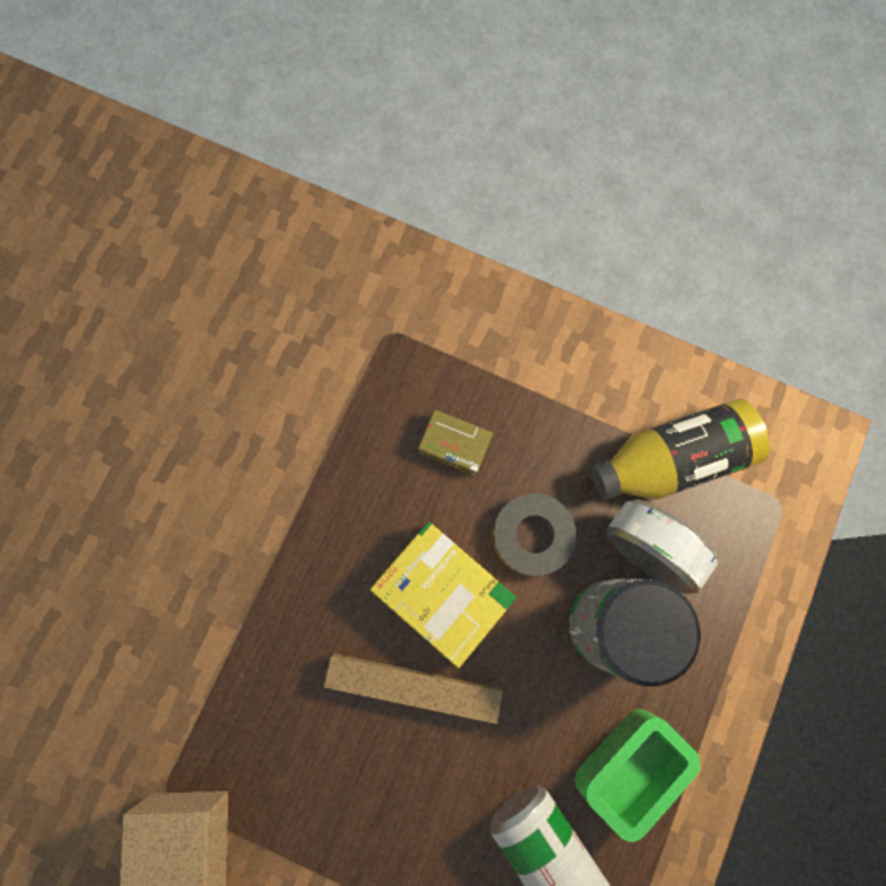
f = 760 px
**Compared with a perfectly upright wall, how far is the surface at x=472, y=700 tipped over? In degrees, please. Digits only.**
90

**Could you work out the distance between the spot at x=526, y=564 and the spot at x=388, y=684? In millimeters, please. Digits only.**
147

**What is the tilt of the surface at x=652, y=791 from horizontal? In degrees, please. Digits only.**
88

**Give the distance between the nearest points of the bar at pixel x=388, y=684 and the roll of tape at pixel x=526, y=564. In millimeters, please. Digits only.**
95

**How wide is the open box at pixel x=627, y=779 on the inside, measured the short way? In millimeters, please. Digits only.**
36

